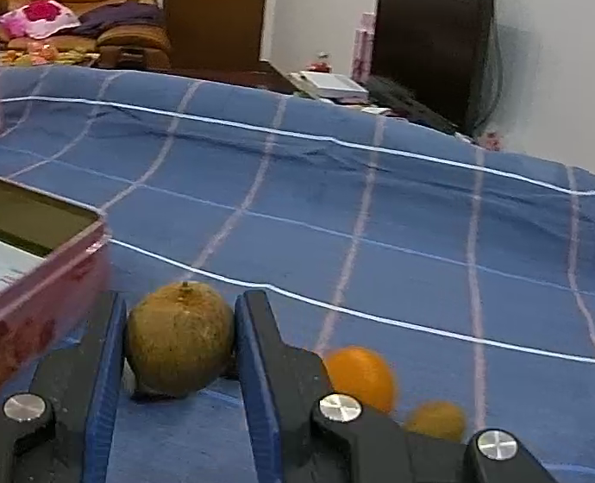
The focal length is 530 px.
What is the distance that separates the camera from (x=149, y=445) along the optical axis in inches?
7.82

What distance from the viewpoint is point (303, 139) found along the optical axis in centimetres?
43.8

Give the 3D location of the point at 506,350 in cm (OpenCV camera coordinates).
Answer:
(12.5, 6.6, 29.2)

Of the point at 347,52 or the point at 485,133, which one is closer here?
the point at 485,133

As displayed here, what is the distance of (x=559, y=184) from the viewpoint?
16.00 inches

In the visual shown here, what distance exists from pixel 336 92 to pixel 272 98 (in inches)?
67.79

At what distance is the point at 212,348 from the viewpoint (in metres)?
0.113

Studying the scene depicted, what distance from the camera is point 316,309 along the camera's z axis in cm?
30.4

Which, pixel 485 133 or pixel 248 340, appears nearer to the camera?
pixel 248 340

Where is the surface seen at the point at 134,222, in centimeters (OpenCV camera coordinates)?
(-11.3, -1.3, 35.7)

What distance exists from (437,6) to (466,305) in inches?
62.93

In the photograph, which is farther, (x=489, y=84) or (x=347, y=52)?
(x=347, y=52)

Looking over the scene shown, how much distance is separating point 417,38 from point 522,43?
444 millimetres

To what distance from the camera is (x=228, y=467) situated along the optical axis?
0.648 feet

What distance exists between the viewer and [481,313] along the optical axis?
1.058 ft

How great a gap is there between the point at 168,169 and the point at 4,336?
25.6cm

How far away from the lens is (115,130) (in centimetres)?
46.0

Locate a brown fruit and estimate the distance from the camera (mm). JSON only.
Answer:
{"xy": [178, 337], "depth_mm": 110}
